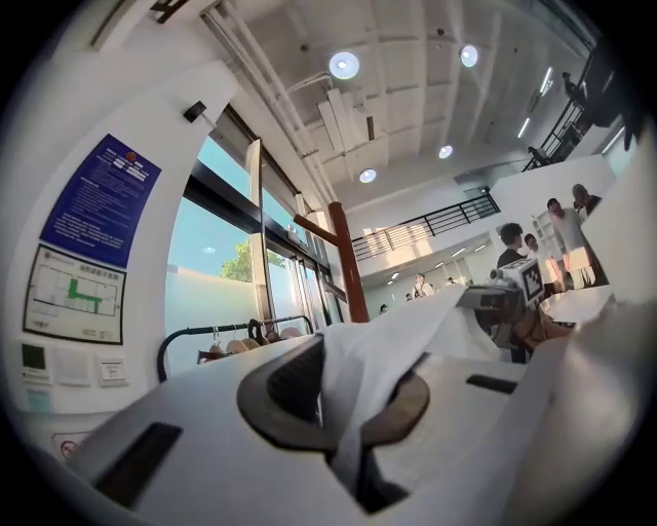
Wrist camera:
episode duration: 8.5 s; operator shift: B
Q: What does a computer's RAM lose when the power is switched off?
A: The data stored in it
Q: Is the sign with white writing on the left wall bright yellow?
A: No, that sign is dark blue.
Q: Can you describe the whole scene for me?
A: This is a wide, fisheye-style view of a bright indoor space with a high white ceiling, round lights and an upper level with dark railings. Tall windows and a rack with hangers are toward the left, near a wall with several signs. A few people are gathered on the right, and a dark gripper with pale material between its jaws is in the foreground.
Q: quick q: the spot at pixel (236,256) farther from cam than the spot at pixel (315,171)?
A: no
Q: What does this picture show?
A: It shows a gripper's view of a bright, high-ceilinged room with tall windows, wall signs, a clothes rack and several people.
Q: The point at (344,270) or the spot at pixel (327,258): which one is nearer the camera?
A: point at (344,270)
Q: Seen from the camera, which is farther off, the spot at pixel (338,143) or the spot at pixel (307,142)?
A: spot at pixel (338,143)
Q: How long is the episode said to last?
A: The episode is said to last 8.5 seconds.
